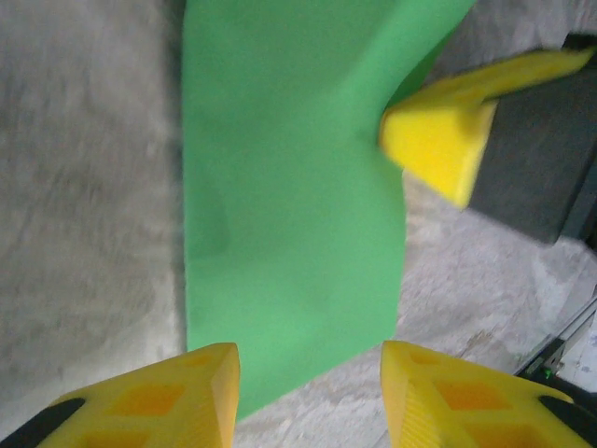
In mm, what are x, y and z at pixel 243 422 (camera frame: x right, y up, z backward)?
(-22, -73, -135)

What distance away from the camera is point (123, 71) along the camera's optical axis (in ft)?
0.26

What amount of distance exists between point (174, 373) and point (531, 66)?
0.456 ft

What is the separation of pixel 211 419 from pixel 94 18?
8.4 centimetres

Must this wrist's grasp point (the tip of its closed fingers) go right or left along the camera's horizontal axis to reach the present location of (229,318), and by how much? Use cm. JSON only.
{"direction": "left", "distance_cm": 2.5}

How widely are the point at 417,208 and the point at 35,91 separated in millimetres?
147

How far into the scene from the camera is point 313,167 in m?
0.12

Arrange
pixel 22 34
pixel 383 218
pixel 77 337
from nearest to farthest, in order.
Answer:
pixel 22 34, pixel 77 337, pixel 383 218

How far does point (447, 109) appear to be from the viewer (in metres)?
0.11

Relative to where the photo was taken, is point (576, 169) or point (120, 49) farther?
point (576, 169)

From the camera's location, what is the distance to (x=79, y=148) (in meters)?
0.08

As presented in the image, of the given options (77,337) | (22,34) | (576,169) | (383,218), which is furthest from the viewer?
(383,218)

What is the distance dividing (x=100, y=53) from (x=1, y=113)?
2.2 centimetres

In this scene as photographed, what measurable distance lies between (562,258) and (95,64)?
438mm

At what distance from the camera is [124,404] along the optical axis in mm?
64

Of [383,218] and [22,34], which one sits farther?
[383,218]

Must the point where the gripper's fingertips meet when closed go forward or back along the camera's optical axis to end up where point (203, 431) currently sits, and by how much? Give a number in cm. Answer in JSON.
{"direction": "back", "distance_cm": 2.7}

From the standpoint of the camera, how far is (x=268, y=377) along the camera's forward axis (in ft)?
0.44

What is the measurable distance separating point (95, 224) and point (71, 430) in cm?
4.5

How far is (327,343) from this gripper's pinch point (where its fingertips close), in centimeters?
6.0

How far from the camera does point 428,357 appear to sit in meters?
0.08

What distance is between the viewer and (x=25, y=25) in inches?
2.66

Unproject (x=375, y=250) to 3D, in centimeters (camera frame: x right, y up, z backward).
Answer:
(3.0, -1.1, -15.2)

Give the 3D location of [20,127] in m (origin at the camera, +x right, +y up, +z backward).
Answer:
(-0.055, 0.019, -0.071)

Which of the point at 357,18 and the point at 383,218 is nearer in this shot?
the point at 357,18

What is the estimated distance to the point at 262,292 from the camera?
12.1cm

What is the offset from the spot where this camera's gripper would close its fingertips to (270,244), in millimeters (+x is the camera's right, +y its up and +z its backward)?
(-12, 29, -24)
